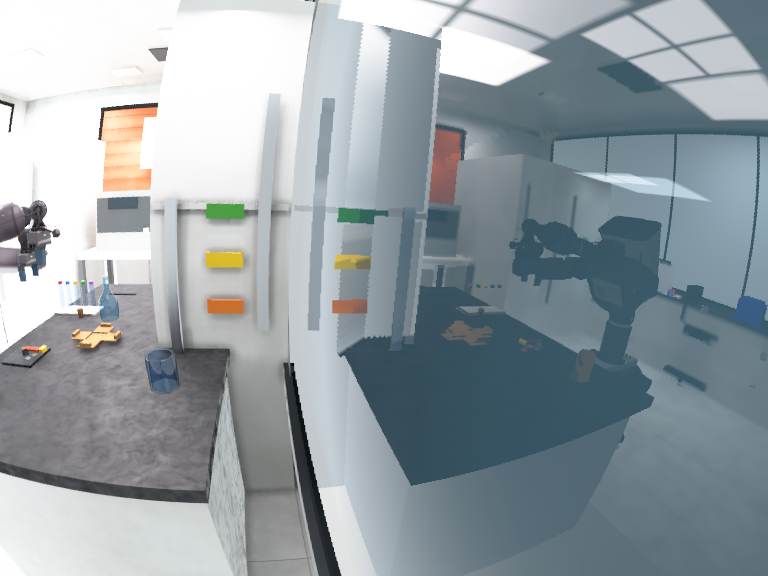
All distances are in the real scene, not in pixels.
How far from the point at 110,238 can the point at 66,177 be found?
2.609ft

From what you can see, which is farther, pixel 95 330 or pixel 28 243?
pixel 95 330

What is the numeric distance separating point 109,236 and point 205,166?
279.3 centimetres

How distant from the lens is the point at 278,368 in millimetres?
1275

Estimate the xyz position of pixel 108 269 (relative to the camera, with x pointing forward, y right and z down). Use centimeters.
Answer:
(330.7, -327.6, -22.0)

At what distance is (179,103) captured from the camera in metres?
0.928

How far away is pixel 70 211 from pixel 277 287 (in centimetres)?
299.9

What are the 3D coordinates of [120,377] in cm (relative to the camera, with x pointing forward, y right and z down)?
(86.8, -82.6, 28.0)

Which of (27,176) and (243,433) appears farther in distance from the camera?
(27,176)

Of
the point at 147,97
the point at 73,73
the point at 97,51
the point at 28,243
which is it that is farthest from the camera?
the point at 147,97

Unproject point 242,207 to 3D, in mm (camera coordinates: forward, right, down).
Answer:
(1077, -465, -264)

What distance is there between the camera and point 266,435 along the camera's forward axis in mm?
1332

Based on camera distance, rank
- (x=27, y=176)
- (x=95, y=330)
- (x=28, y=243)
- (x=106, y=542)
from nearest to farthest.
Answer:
1. (x=106, y=542)
2. (x=28, y=243)
3. (x=95, y=330)
4. (x=27, y=176)

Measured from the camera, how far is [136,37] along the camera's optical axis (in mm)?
2448

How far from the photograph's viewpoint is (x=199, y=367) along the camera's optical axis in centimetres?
102.9

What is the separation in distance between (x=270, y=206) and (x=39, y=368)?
101.6 centimetres

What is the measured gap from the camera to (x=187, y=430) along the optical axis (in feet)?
2.367

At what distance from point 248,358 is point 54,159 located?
2.850 m

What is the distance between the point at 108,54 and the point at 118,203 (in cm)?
210.4

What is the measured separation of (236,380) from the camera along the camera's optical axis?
1235mm

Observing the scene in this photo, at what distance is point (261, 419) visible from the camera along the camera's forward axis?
4.287 feet

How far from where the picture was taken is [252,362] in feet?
4.061

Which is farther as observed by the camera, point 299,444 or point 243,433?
point 243,433
